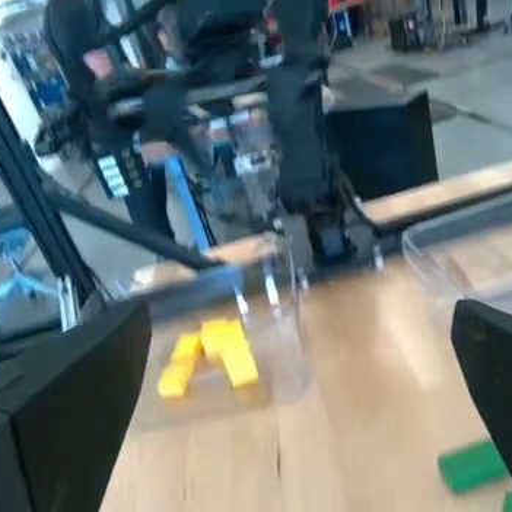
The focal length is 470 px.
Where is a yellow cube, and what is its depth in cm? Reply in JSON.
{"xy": [178, 372], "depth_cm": 54.8}
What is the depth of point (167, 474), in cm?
43.5
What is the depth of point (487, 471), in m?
0.342
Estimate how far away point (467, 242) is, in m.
0.633
